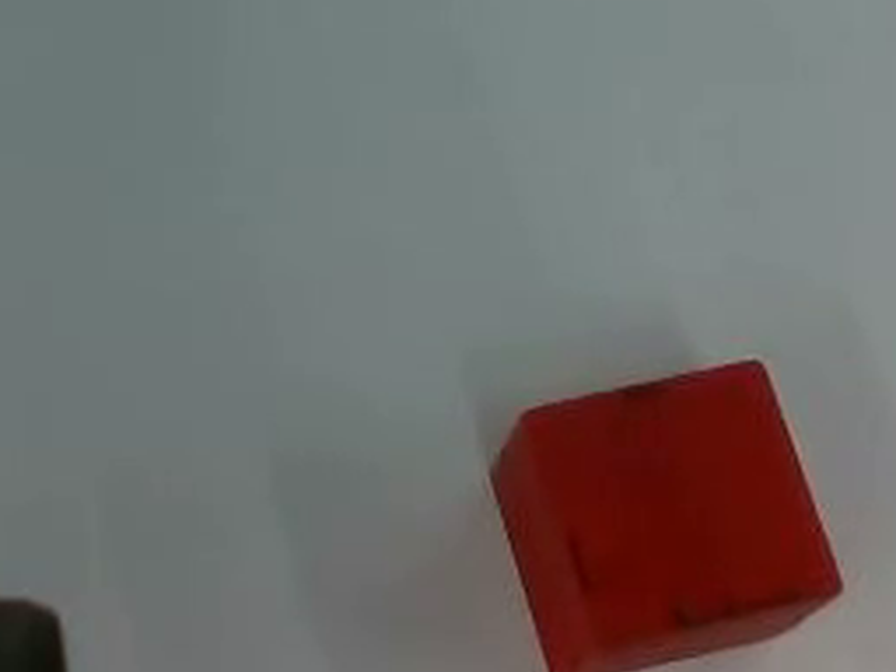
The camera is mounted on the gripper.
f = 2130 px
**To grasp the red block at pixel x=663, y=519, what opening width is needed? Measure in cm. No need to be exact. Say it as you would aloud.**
six centimetres

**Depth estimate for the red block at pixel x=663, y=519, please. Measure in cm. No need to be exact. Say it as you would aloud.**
forty-one centimetres

